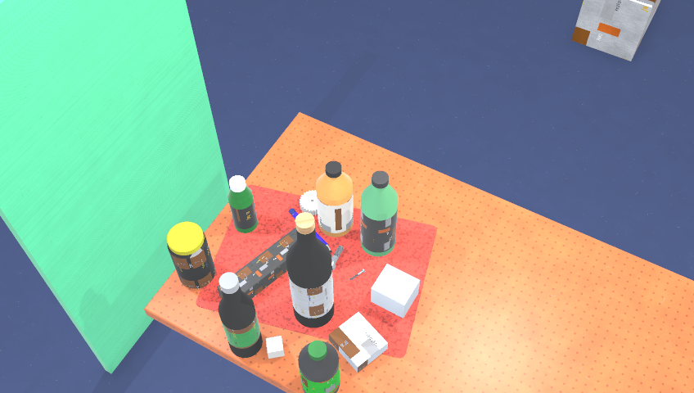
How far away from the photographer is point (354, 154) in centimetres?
165.4

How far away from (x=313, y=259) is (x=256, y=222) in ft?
1.05

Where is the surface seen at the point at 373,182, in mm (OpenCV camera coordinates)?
(46, -23, 1351)

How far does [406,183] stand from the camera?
1.61 metres

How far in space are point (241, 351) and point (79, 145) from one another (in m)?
0.53

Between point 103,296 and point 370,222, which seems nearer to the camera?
point 370,222

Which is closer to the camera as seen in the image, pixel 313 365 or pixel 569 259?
pixel 313 365

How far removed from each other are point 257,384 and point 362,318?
71.5cm

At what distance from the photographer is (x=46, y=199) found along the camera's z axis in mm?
1508

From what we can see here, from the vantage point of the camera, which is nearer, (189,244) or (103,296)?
(189,244)

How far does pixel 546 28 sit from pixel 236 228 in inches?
65.68

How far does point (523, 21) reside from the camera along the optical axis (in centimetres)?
278.2

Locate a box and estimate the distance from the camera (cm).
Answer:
(394, 291), 140.3 cm

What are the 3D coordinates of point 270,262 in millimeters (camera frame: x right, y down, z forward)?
(-144, 124, 1456)

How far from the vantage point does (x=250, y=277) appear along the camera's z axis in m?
1.44

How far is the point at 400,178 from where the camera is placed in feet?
5.30

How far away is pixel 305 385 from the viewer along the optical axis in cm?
130.7

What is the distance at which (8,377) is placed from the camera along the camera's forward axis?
6.669 ft
